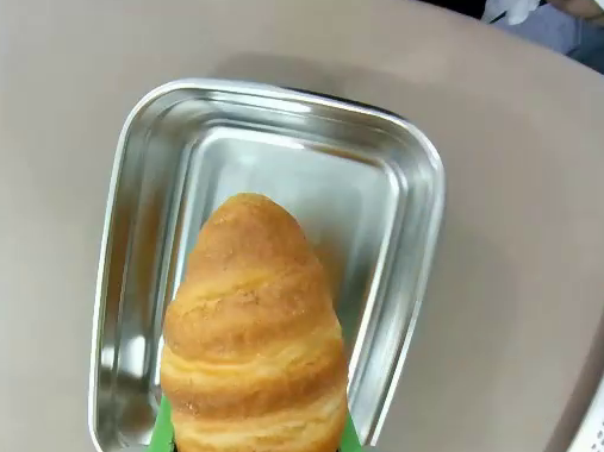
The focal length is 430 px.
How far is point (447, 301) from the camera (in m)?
0.195
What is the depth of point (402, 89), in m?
0.178
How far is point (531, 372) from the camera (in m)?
0.192
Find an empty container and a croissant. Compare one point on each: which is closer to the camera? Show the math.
Empty container: pixel (234, 163), depth ≈ 19.5 cm
Croissant: pixel (254, 355), depth ≈ 10.2 cm
Compare the depths: 10.2 < 19.5
Closer to the camera: croissant
